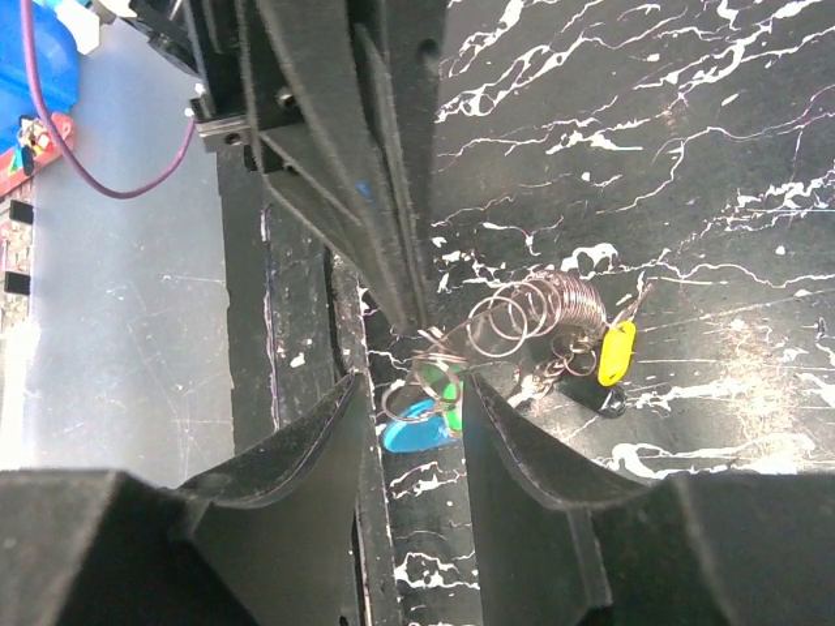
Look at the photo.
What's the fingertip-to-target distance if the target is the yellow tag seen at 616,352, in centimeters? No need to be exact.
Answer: 20
